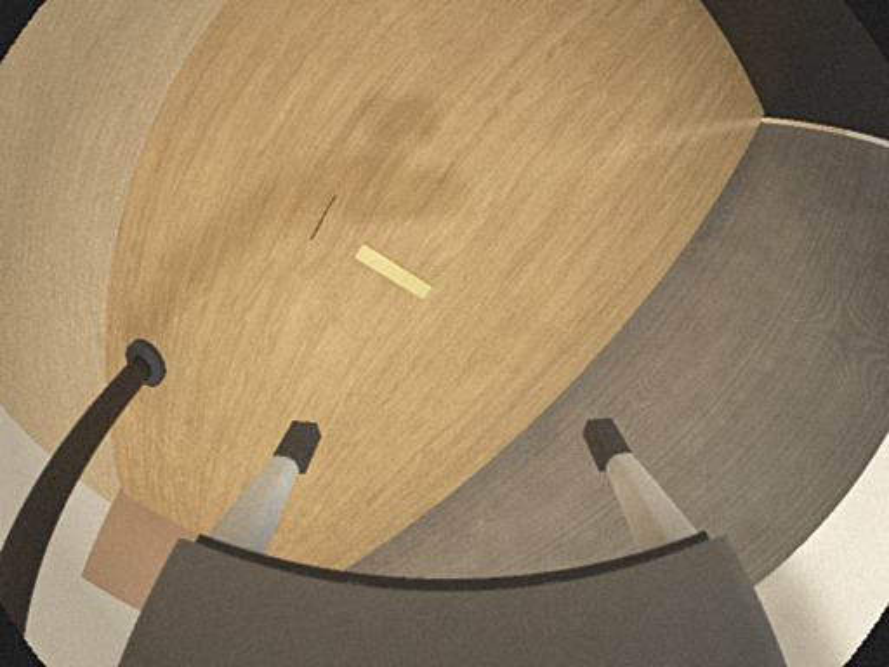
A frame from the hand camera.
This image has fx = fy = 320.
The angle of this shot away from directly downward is 30 degrees.
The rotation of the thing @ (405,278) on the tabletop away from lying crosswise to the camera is 37 degrees.
